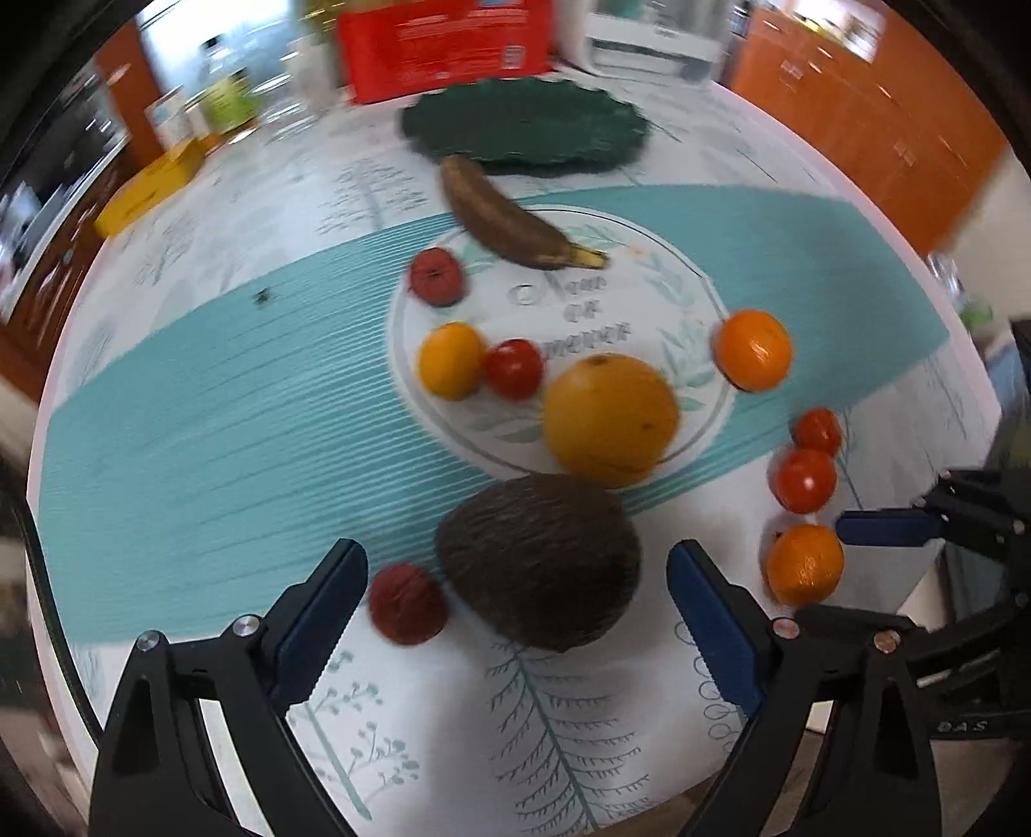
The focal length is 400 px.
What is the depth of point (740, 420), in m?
0.189
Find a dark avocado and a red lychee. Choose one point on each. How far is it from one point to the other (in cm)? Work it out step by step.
Dark avocado: at (539, 562), depth ~ 11.0 cm
Red lychee: at (405, 604), depth ~ 12.9 cm
Offset across the image ~ 5.2 cm
Depth offset = 12.9 - 11.0 = 1.9 cm
Distance = sqrt(offset across the image**2 + depth offset**2) = sqrt(5.2**2 + 1.9**2) = 5.5 cm
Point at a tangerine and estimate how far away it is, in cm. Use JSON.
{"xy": [752, 349], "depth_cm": 17.0}
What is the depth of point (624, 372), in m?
0.140
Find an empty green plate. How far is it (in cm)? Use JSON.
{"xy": [526, 126], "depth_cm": 29.4}
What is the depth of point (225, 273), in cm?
23.0
